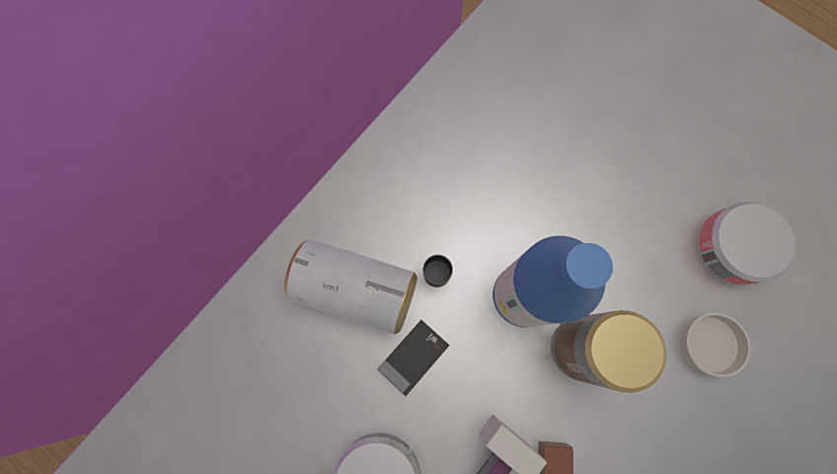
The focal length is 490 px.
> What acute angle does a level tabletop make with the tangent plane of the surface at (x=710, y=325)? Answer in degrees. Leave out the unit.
0
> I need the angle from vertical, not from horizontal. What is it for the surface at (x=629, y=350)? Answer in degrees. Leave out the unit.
90
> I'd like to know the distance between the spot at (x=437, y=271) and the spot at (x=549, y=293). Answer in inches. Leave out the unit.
7.5
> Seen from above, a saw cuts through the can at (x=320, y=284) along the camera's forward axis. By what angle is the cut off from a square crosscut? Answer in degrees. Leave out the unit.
18
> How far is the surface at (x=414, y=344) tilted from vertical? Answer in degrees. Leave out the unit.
90
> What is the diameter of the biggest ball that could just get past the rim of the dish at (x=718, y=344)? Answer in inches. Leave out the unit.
2.3
